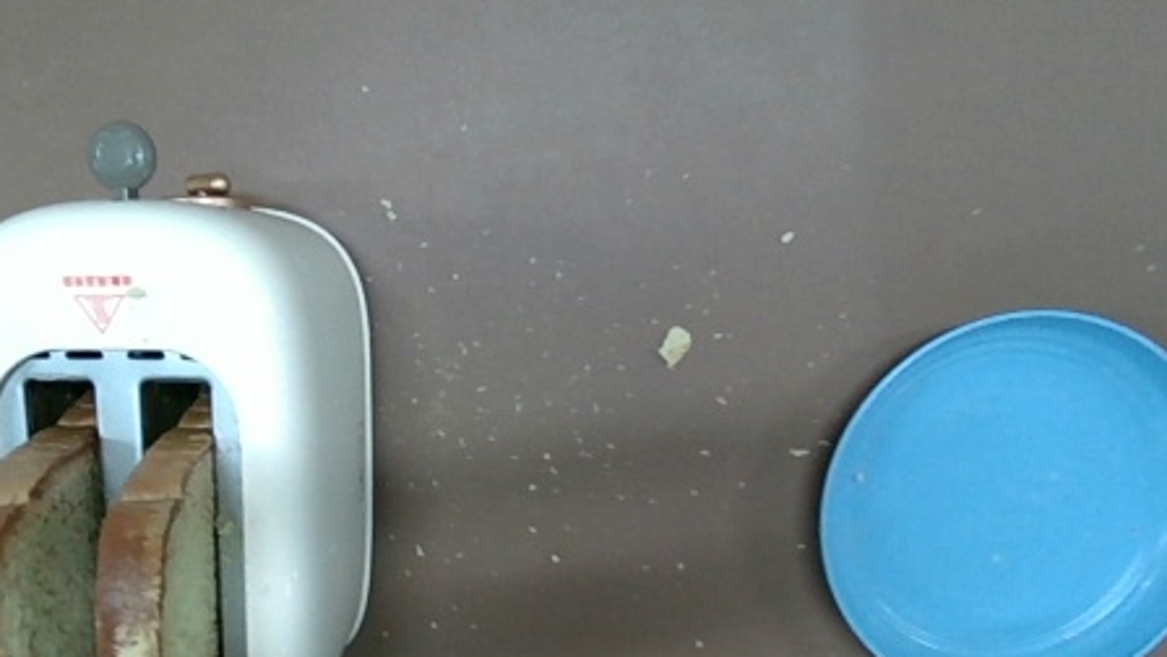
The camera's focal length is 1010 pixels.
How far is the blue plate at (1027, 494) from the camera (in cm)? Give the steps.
Physical size: about 19.6 cm
Edge pixels: (890, 373), (1159, 642)
Size in the image = sqrt((1159 - 890)^2 + (642 - 373)^2) = 380 px
Depth = focal length * physical size / size in the image = 1010 * 19.6 / 380 = 52.1 cm
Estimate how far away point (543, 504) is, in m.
0.520
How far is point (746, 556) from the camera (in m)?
0.523
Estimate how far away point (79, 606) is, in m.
0.356
